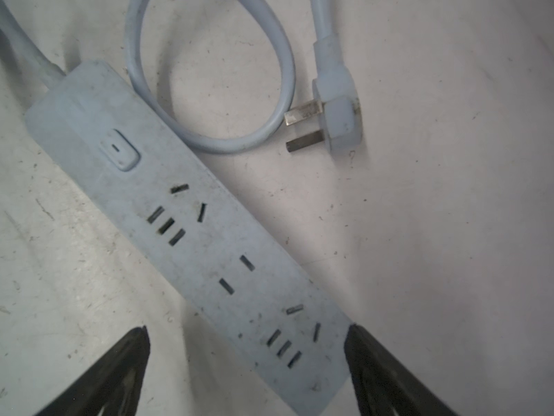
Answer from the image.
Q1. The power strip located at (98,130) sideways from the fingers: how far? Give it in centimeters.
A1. left: 6.3 cm

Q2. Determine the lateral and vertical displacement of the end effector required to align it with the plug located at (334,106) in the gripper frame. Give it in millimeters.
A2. right: 40 mm, then up: 79 mm

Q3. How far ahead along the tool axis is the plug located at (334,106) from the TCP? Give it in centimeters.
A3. 5.3 cm

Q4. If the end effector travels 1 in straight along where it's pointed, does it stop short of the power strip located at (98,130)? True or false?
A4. true

